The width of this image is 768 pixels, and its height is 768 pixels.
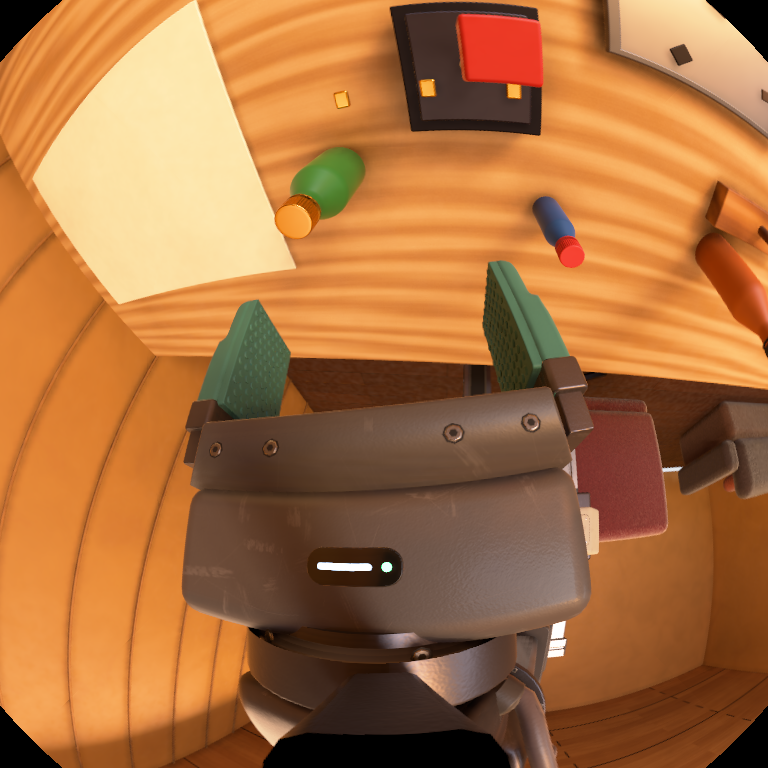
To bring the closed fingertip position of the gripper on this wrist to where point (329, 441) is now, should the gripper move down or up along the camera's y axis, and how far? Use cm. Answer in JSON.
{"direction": "down", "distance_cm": 4.5}

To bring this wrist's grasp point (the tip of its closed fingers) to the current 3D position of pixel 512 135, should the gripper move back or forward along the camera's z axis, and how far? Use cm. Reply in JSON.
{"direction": "forward", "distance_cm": 7.3}

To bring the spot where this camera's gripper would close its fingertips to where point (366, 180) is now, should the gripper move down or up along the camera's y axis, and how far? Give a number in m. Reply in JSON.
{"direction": "up", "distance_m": 0.188}

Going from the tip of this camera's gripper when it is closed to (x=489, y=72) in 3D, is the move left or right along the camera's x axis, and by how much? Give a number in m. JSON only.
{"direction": "right", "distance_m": 0.041}

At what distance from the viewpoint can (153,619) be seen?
0.814m

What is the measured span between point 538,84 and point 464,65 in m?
0.028

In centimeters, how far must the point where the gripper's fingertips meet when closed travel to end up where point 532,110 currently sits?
22.2

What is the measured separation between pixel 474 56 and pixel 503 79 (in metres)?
0.014

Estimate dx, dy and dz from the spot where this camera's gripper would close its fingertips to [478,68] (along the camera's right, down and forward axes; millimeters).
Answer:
(37, -81, -66)

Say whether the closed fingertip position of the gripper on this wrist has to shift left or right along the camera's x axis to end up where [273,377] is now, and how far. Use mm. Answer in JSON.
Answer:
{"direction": "left", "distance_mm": 45}

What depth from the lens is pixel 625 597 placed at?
2.054 meters

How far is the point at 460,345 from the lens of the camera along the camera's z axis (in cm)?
47.9

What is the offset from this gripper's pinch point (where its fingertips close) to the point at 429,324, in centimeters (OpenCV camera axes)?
(7.3, -5.9, 32.4)

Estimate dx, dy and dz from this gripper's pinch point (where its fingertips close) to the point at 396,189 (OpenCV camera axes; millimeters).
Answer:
(17, -178, 152)

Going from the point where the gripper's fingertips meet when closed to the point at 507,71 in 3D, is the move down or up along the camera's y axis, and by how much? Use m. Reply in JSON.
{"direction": "up", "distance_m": 0.080}

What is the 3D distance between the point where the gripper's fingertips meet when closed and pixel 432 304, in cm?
30.9

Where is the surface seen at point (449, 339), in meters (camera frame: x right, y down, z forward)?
(0.105, -0.071, 0.472)

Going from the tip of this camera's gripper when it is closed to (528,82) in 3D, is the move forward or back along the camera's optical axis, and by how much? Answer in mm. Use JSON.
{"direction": "back", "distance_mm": 67}

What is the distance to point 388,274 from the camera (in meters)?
0.384
